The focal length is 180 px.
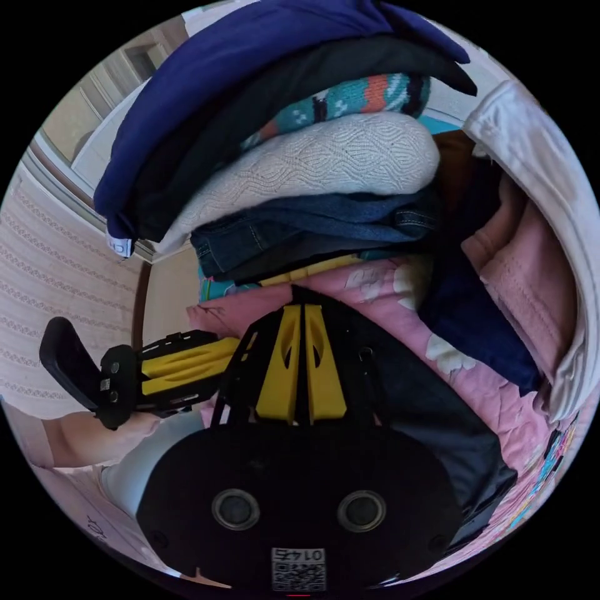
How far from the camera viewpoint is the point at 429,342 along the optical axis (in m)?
0.144

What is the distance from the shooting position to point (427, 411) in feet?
0.419

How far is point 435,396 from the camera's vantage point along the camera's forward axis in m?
0.130

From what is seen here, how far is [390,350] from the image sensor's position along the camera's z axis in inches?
5.98

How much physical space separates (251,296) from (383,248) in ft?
0.546

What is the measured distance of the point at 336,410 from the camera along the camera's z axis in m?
0.059

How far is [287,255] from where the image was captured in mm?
206

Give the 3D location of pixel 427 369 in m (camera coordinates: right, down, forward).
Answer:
(0.128, 0.062, 0.139)

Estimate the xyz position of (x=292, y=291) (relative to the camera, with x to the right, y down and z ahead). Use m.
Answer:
(-0.005, -0.015, 0.192)

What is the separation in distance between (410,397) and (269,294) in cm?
18.6

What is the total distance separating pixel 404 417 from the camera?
13.3 centimetres

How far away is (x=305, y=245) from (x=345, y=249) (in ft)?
0.153

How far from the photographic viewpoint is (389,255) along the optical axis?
0.594 feet

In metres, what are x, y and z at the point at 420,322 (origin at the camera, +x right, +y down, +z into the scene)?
(0.124, 0.017, 0.152)

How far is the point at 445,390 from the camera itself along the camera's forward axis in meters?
0.128
